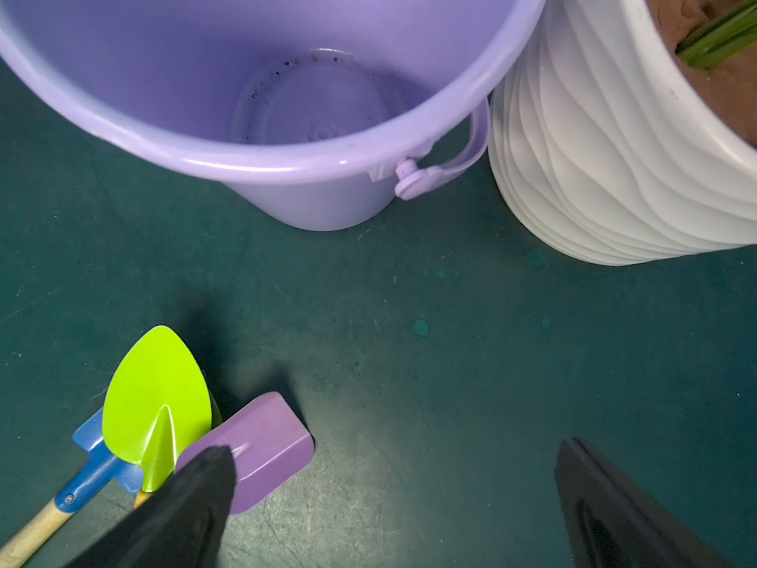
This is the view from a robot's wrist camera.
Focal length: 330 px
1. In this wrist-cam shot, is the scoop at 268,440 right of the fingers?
No
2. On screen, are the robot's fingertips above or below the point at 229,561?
Above
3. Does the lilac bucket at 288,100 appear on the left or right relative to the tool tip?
Left
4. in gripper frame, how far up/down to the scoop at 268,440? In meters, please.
Down: 0.123m
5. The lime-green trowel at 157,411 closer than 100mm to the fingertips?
No
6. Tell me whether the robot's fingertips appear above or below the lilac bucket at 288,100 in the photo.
Below
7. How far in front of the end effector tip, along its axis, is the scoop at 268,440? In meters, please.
0.111m
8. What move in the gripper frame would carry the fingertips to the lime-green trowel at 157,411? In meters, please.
Left: 0.168m; down: 0.099m; forward: 0.113m
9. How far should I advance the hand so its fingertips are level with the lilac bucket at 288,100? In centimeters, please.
26.4cm
